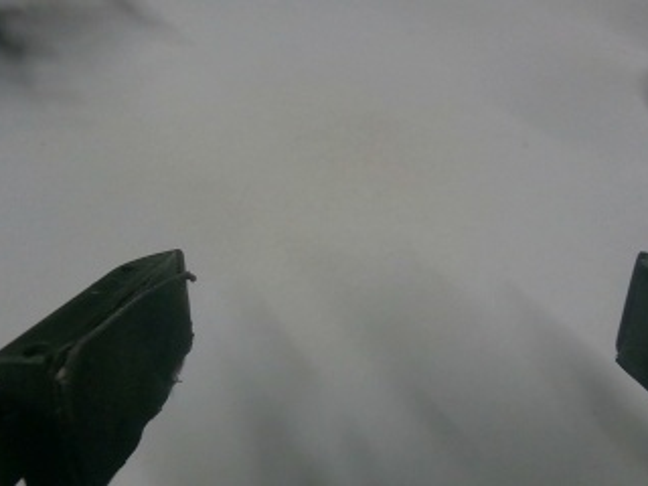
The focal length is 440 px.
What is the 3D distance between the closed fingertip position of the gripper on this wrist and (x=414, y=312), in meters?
0.05

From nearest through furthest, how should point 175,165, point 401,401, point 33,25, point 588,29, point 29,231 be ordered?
1. point 401,401
2. point 29,231
3. point 175,165
4. point 588,29
5. point 33,25

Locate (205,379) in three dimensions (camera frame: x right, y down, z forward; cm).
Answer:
(-3.9, 4.5, 14.8)

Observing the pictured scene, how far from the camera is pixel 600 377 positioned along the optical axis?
0.448 ft

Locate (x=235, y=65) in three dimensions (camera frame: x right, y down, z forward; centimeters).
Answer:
(-5.7, -11.5, 29.1)

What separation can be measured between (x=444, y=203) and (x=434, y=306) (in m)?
0.06

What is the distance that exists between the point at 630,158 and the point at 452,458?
0.571 feet

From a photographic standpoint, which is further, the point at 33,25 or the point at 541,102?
the point at 33,25

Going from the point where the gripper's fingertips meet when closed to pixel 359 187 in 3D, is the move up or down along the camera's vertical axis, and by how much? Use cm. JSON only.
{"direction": "up", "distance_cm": 3.2}

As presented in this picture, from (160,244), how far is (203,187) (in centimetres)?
3.6

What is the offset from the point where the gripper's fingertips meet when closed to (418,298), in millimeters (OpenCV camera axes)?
(18, 14, 51)

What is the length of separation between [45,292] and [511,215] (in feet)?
0.63

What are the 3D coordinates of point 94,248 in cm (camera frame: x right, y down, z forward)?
(-9.6, 0.2, 19.1)

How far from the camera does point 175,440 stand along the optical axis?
0.14 metres

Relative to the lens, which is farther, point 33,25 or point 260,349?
point 33,25

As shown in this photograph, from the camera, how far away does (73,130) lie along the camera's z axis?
0.824 ft

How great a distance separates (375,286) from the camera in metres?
0.17

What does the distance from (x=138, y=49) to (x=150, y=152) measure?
12.5 centimetres

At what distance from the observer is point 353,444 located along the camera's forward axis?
131 millimetres

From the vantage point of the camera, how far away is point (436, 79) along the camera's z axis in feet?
0.87

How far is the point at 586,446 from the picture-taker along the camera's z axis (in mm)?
124

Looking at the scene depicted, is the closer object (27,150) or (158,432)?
(158,432)

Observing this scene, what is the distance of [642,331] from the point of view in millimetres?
77

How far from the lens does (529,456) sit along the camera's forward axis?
0.12 meters

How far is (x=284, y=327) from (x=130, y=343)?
91 millimetres

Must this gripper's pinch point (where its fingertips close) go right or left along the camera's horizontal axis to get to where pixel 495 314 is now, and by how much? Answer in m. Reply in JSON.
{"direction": "right", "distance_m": 0.044}

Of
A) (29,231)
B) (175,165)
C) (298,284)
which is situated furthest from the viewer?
(175,165)
